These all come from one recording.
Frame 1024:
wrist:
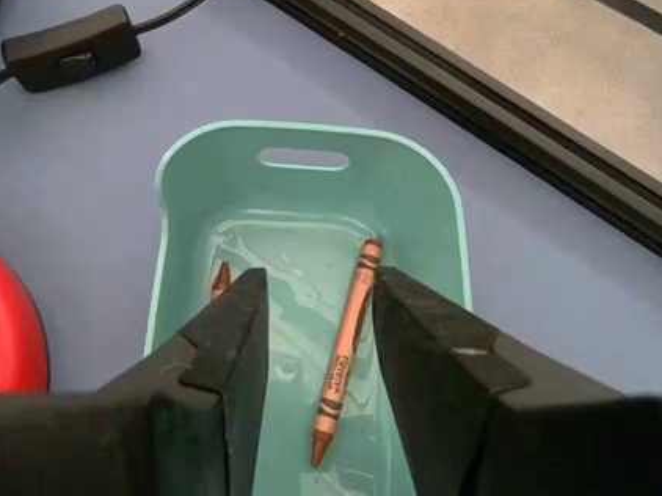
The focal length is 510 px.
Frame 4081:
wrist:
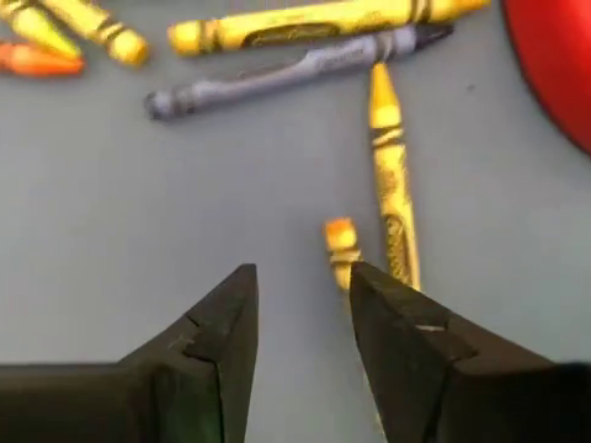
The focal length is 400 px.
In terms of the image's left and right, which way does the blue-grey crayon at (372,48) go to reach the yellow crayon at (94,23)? Left
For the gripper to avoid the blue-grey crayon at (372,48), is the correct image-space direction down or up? Down
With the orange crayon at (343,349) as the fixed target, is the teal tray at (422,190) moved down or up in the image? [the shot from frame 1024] Down
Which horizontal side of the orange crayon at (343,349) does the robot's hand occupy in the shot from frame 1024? Left
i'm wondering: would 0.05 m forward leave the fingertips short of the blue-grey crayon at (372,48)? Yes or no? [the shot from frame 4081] No
